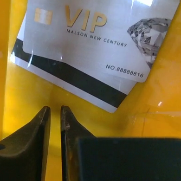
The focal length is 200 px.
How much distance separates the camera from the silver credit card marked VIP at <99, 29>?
11.9 cm.

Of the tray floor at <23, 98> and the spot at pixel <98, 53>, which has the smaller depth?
The spot at pixel <98, 53>.

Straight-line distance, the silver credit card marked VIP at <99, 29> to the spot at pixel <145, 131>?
6.9 cm.

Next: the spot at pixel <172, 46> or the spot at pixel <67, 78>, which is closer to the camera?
The spot at pixel <172, 46>.

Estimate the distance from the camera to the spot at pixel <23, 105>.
15.2 cm.

